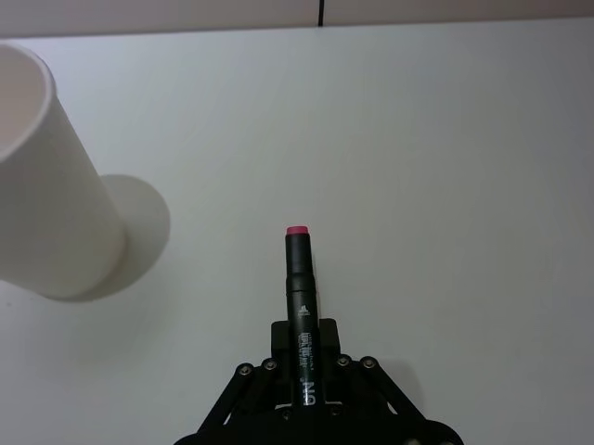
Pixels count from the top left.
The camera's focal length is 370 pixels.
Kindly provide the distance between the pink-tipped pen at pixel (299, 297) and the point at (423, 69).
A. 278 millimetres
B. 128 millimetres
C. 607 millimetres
A

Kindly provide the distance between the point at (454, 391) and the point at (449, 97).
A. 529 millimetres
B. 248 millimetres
B

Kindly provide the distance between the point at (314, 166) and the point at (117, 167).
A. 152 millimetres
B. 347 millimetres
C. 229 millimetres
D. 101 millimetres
A

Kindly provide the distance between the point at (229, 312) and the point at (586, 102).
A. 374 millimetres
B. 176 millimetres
A

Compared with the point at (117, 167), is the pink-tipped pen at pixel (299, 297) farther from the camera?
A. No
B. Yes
A

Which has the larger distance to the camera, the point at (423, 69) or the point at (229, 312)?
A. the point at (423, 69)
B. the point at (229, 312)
A

